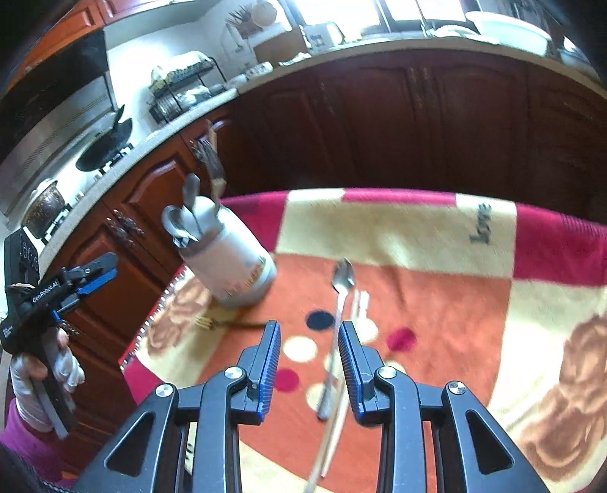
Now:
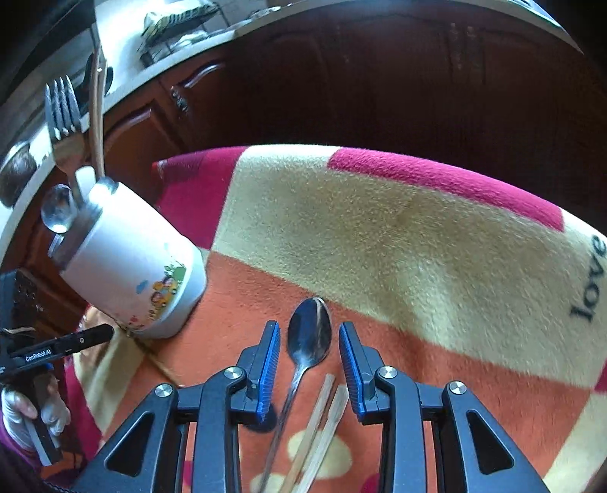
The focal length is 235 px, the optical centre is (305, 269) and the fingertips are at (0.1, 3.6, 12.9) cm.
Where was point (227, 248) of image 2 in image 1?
[287, 249]
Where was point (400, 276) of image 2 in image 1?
[380, 243]
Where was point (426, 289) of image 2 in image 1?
[393, 245]
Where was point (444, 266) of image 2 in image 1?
[399, 235]
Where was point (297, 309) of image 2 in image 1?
[335, 267]
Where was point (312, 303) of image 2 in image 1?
[343, 262]
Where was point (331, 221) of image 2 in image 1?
[346, 226]
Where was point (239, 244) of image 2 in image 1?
[295, 245]
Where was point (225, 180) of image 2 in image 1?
[280, 212]
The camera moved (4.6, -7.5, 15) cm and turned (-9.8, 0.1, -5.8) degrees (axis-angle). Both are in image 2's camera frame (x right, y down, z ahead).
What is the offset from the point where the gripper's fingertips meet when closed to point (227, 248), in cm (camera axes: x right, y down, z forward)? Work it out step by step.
Same point in image 1: (287, 249)
Lens distortion: small
Without the rotation = (287, 249) rotated by (9.8, -0.1, 5.8) degrees = (290, 206)
Disparity in x = 290 - 227 = 63 px
Pixels from centre = 290 - 305 = -15 px
Depth = (focal length * move right - pixels from centre * move ahead) / disparity = (235 * 4.6 - (-15) * 15) / 63 = (1081 - (-225)) / 63 = 1306 / 63 = 20.7 cm
Right of the camera ~ -7.1 cm
Down from the camera ~ -1.9 cm
Offset = (right, down, depth) - fingertips = (-7.1, -1.9, 20.7) - (0.1, 3.6, 12.9) = (-7.2, -5.5, 7.8) cm
Is that point where the fingertips would close? no
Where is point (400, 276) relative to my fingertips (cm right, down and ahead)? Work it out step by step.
Same point in image 1: (380, 243)
Lens distortion: small
Without the rotation = (380, 243) rotated by (9.8, -0.1, 5.8) degrees = (386, 209)
Disparity in y = 209 - 276 = -67 px
Pixels from centre = 209 - 269 = -60 px
Depth = (focal length * move down - pixels from centre * move ahead) / disparity = (235 * (-7.5) - (-60) * 15) / (-67) = (-1762.5 - (-900)) / (-67) = -862.5 / (-67) = 12.9 cm
Right of the camera ~ 5.5 cm
Down from the camera ~ 0.4 cm
Offset = (right, down, depth) - fingertips = (5.5, 0.4, 12.9) - (0.1, 3.6, 12.9) = (5.4, -3.2, 0.0) cm
Is that point where the fingertips would close? no
